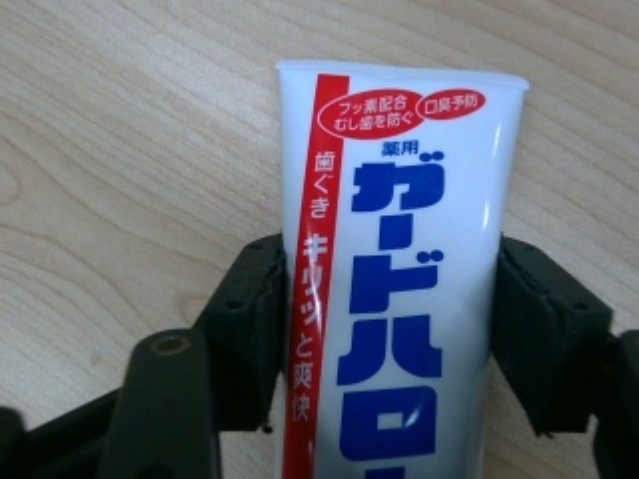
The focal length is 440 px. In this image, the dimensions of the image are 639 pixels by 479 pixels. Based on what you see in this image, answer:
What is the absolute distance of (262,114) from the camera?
11.7 cm

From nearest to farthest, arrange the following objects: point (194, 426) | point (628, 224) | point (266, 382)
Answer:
point (194, 426) → point (266, 382) → point (628, 224)

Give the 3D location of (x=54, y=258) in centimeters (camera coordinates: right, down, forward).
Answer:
(-7.0, 0.5, 12.1)

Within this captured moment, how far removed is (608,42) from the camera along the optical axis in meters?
0.108

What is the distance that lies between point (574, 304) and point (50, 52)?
0.143m

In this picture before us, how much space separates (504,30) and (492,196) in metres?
0.058

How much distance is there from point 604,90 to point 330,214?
0.084 meters

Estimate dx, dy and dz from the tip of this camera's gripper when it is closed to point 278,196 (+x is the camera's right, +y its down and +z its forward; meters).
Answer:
(-0.028, -0.018, 0.004)

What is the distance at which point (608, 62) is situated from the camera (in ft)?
0.353

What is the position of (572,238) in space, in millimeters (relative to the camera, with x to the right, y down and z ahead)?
(64, 0, 106)

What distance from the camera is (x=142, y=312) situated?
0.117 meters

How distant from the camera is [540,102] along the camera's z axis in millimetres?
109

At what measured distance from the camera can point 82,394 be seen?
117 millimetres

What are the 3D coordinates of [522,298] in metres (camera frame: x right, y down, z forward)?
(0.035, 0.010, 0.072)

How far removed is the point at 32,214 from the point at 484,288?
11.7cm

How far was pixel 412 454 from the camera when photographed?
6.8 centimetres

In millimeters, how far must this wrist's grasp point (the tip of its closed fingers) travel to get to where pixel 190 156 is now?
59

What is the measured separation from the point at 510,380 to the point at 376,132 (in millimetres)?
58

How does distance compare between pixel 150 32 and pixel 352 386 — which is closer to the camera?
pixel 352 386

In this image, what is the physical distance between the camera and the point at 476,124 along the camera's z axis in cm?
9.0

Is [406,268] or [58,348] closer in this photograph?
[406,268]

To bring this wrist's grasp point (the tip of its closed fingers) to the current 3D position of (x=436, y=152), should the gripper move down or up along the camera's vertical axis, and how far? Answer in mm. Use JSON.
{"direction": "up", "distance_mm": 25}

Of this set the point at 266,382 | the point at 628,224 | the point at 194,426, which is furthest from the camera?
the point at 628,224

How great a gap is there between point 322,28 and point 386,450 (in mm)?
103

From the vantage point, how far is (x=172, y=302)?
11.6 centimetres

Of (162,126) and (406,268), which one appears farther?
(162,126)

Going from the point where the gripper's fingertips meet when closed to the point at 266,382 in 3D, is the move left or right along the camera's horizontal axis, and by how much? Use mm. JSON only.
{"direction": "left", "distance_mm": 26}
